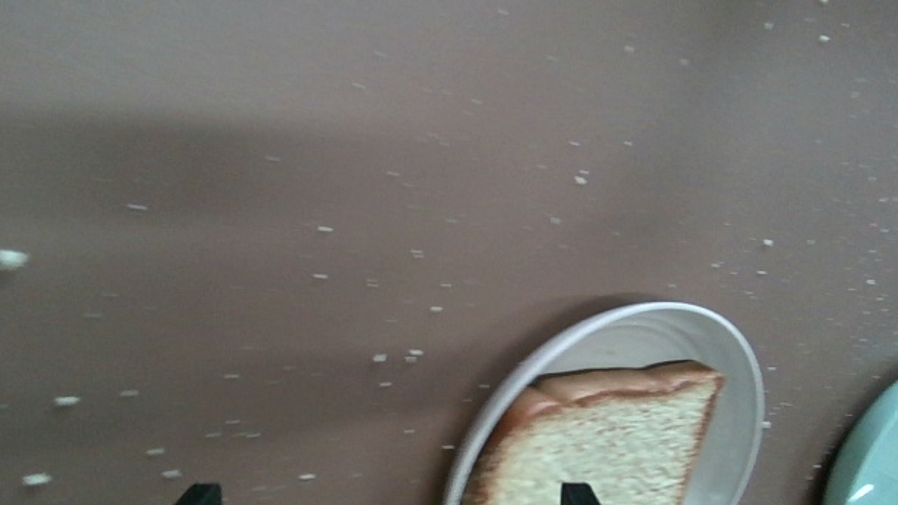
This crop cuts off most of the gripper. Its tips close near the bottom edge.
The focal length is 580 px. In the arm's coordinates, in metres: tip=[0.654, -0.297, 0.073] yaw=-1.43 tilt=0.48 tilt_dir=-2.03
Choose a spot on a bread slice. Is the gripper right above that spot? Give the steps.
Bread slice: pixel (620, 431)
Where the gripper would land: (324, 368)
Gap right in the picture ≈ 0.138 m
Gap up in the picture ≈ -0.055 m
Picture right, in the arm's axes = (cos(yaw), sin(yaw)) = (cos(-1.43), sin(-1.43)) = (0.140, -0.990)
Picture up, in the arm's axes = (-sin(yaw), cos(yaw)) = (0.990, 0.140)
Move = gap right * picture right + gap up * picture up = 0.138 * (0.140, -0.990) + (-0.055) * (0.990, 0.140) = (-0.035, -0.144) m
Goal = tip + move = (0.654, -0.297) + (-0.035, -0.144) = (0.619, -0.441) m
Distance to move = sqrt((-0.035)^2 + (-0.144)^2) = 0.148 m
Lined up (within 0.02 m)? 0.148 >= 0.02, so no
